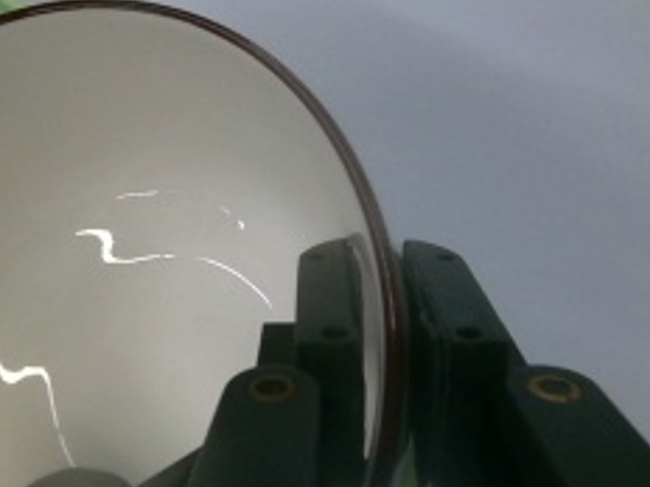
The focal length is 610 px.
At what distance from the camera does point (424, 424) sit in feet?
0.26

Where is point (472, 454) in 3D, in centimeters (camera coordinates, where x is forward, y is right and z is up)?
(7.7, 1.9, -2.7)

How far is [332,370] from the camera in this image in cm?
7.3

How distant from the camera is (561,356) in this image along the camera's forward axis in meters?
0.12

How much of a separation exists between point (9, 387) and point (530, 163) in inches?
5.20

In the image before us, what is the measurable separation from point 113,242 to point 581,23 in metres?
0.12

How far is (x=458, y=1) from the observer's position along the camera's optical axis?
15.3 cm

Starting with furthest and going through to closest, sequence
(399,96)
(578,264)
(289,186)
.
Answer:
(399,96)
(578,264)
(289,186)

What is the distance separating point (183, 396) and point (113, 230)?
0.129 feet

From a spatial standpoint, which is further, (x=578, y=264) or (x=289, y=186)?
(x=578, y=264)

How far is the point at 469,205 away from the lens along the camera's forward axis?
5.45 inches

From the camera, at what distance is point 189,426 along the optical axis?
12.7 centimetres

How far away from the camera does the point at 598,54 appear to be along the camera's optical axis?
139mm

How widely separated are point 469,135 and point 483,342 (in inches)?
3.13

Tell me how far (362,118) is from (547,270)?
57 mm

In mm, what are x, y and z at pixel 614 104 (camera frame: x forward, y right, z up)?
(135, 64, 31)

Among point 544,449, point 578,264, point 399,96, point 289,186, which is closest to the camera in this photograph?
point 544,449

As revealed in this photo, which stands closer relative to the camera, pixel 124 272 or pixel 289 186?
pixel 289 186

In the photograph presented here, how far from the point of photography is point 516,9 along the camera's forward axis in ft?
0.48

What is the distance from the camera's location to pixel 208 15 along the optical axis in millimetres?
174

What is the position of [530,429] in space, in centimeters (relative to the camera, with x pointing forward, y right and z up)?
(6.3, 2.1, -1.9)

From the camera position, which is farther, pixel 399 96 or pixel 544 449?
pixel 399 96

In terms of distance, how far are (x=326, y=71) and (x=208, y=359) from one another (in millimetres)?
79
